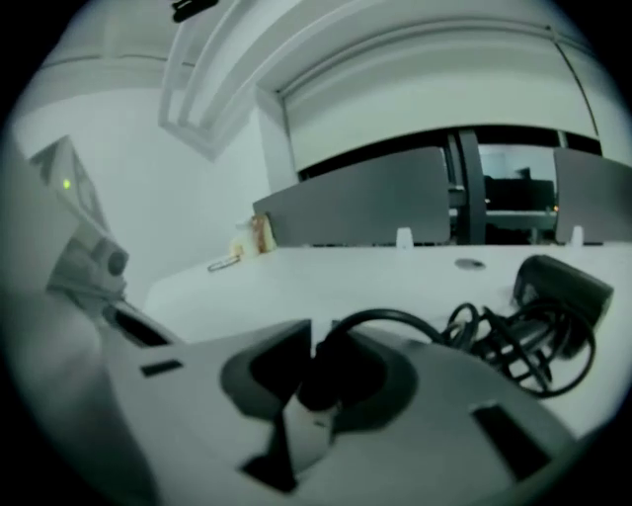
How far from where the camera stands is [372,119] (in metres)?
0.53

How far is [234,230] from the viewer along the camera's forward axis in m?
1.17

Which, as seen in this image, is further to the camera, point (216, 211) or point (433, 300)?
point (216, 211)

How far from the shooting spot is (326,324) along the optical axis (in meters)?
0.18

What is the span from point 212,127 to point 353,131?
1.42 metres

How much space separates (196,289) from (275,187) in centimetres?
63.7

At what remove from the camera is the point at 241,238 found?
1.997 feet

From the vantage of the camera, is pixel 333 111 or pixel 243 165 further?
pixel 243 165

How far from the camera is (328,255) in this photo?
1.528 feet

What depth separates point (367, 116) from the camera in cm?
54.0

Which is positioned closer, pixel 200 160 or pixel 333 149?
pixel 333 149

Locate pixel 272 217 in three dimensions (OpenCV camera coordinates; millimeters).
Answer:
(-225, -147, 679)

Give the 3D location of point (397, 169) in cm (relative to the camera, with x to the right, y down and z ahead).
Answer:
(20.1, -20.4, 33.0)

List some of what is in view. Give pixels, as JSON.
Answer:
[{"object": "hair dryer", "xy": [559, 281]}, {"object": "black plug", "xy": [338, 368]}]

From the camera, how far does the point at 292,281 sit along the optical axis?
332 millimetres

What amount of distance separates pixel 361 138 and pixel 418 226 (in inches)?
21.02

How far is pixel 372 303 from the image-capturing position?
0.20 m

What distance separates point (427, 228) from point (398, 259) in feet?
0.39
